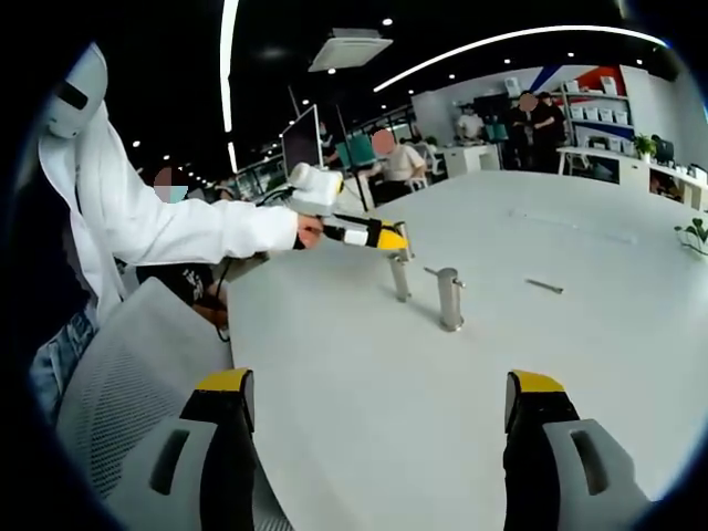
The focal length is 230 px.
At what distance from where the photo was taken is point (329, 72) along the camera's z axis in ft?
9.73

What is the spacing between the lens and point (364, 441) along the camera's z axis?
0.484 feet

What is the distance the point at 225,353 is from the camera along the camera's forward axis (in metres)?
0.30

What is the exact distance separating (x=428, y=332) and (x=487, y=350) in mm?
66

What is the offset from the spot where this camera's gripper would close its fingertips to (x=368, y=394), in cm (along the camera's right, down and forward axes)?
(-0.2, 4.7, 6.3)

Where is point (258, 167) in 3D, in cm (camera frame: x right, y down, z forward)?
(-227.4, -216.6, 422.0)

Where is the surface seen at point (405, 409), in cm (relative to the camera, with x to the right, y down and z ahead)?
(3.1, 11.2, 16.5)

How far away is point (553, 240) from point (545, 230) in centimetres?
4.5

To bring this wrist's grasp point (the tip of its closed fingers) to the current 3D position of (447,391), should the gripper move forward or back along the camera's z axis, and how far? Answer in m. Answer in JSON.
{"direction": "forward", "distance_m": 0.043}

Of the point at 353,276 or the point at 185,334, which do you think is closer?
the point at 185,334

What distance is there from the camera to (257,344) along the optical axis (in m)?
0.29

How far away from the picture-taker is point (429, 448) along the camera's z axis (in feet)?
0.42

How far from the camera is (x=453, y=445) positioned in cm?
12.5

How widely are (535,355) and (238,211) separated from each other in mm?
404

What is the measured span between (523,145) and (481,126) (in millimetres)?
868

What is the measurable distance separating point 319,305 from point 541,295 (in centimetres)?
30.0

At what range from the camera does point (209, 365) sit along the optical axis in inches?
10.25

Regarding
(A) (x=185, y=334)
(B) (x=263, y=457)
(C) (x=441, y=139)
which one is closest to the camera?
(B) (x=263, y=457)

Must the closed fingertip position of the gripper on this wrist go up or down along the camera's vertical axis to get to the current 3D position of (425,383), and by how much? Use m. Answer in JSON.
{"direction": "down", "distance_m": 0.035}

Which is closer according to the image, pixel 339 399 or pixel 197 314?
pixel 339 399

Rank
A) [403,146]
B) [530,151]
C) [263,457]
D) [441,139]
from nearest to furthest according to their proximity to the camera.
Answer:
[263,457] < [403,146] < [530,151] < [441,139]

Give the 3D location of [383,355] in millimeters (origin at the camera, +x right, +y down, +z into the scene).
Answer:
(16, 85, 225)

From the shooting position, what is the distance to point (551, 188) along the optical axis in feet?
1.77

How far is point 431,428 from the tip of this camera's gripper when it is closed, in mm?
74

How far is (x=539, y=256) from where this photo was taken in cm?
28.4

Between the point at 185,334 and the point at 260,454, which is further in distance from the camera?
the point at 185,334

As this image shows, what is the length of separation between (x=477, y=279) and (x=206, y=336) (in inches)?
16.08
